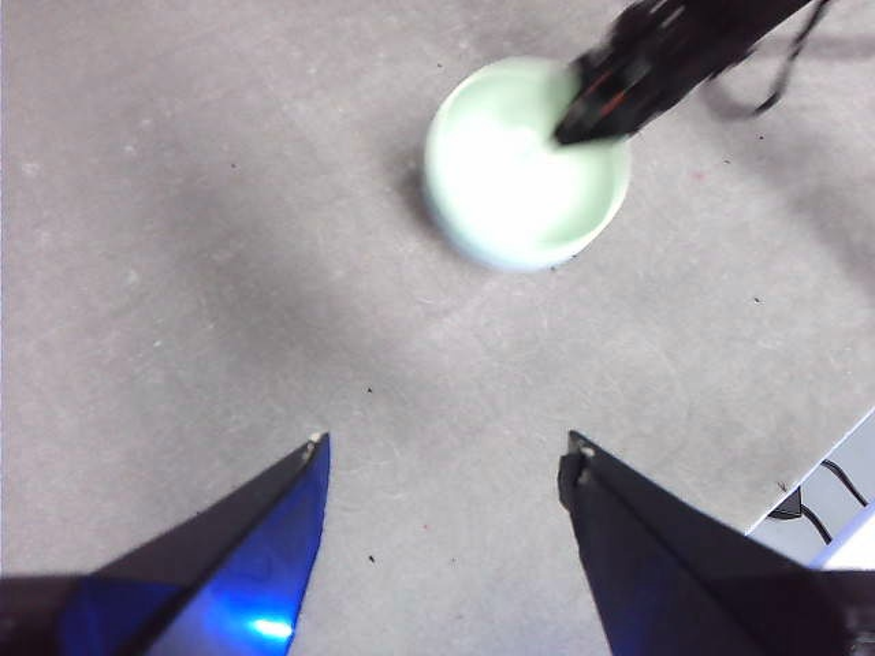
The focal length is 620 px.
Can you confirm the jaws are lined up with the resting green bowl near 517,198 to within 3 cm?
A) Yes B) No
B
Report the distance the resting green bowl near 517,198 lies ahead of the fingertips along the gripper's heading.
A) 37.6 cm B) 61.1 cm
A
